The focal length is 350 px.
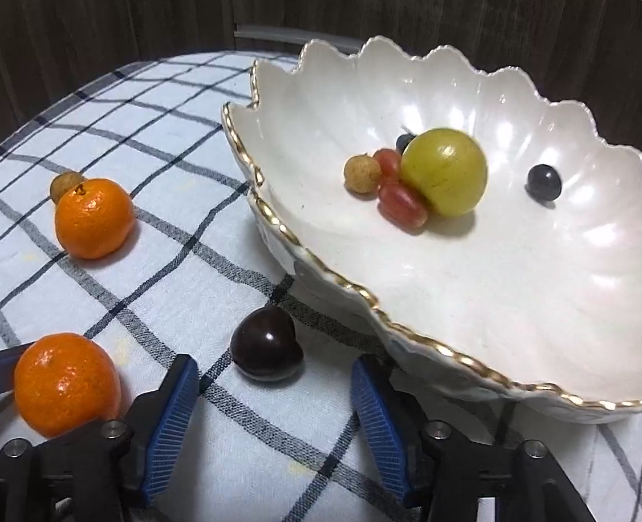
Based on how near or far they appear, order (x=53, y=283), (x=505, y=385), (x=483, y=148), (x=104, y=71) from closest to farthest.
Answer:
(x=505, y=385), (x=53, y=283), (x=483, y=148), (x=104, y=71)

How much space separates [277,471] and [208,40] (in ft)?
3.095

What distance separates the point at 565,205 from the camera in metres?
0.210

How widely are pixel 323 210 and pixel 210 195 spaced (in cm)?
7.2

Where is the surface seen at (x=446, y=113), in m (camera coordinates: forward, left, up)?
(0.254, -0.104, 0.117)

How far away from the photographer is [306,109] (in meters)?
0.204

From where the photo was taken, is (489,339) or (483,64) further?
(483,64)

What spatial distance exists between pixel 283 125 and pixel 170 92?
0.190 meters

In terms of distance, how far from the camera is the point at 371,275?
0.527 feet

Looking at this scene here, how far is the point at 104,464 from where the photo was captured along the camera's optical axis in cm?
5.7

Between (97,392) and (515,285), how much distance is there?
0.196 metres

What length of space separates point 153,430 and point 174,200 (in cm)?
15.5

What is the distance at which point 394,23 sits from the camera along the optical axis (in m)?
0.562

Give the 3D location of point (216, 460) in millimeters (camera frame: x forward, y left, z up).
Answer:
(110, 36, -73)

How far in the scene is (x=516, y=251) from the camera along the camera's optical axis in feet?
0.606

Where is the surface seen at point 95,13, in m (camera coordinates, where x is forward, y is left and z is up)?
(0.632, 0.583, 0.689)

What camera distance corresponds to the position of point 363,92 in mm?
238

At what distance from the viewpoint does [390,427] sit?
83 millimetres

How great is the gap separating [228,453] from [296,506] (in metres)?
0.032

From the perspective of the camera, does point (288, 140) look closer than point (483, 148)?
Yes

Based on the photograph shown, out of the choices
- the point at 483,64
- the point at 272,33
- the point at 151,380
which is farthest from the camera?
the point at 272,33

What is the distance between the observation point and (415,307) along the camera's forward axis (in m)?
0.152

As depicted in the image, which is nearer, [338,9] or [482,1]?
[482,1]
